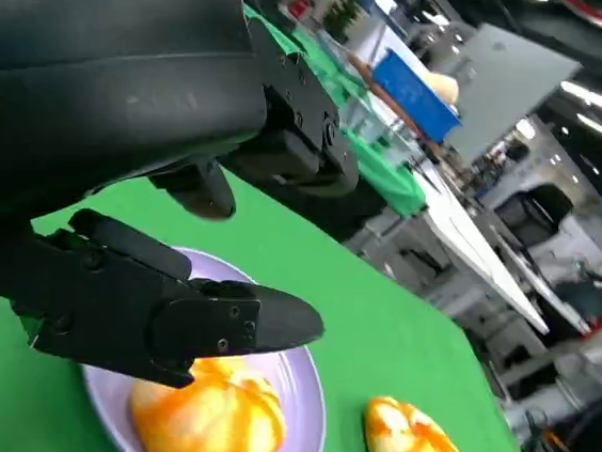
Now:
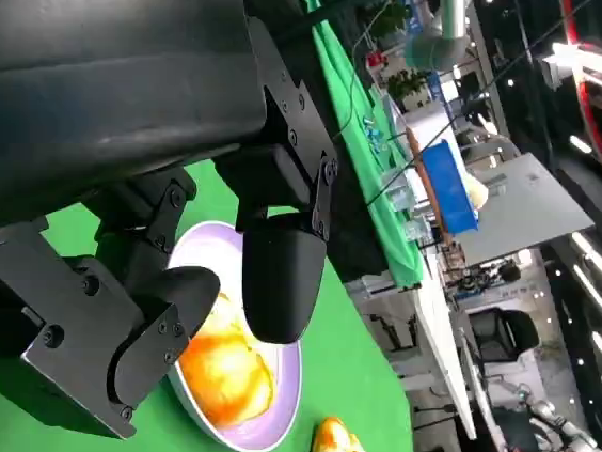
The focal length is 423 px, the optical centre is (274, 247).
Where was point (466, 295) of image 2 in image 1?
[484, 191]
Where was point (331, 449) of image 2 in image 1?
[387, 438]
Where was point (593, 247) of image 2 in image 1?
[589, 89]
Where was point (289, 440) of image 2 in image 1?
[335, 450]
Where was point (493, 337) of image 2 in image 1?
[527, 220]
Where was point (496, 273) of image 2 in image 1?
[505, 157]
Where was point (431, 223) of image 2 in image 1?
[416, 139]
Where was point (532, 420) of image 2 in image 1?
[597, 284]
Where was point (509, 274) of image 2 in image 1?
[518, 152]
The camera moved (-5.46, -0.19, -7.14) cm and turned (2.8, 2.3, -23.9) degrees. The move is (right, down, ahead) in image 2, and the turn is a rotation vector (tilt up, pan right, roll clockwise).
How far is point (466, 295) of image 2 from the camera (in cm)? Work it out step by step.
In image 1: (484, 191)
Lens distortion: small
Without the rotation = (484, 191) rotated by (-2.8, -2.3, 23.9) degrees = (464, 297)
Shift in x = 464 − 466 = -2 px, too small to triangulate
Depth ≈ 428.5 cm
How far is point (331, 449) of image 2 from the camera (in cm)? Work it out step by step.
In image 1: (387, 438)
Lens distortion: small
Without the rotation = (387, 438) rotated by (-2.8, -2.3, 23.9) degrees = (279, 489)
Shift in x = 279 − 331 = -52 px
Pixels from centre = 279 − 274 = 5 px
Depth = (focal length × move right − pixels from centre × move ahead) ÷ shift = (423 × (-5.46) − 5 × (-7.14)) ÷ (-52) = (-2309.58 − (-35.7)) ÷ (-52) = -2273.88 ÷ (-52) = 43.7 cm
